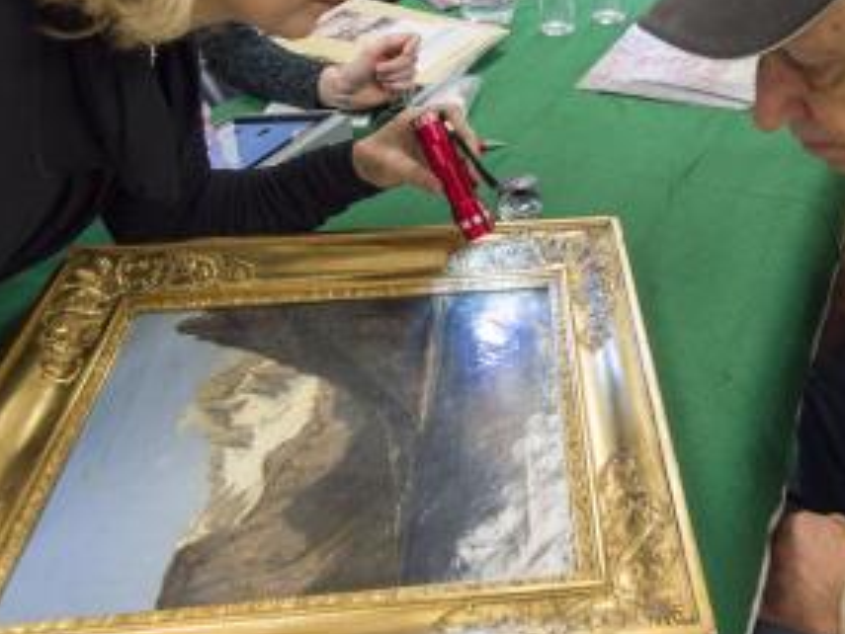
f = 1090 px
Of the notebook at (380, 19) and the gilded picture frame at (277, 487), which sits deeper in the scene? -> notebook
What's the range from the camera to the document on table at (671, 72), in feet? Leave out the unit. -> 4.2
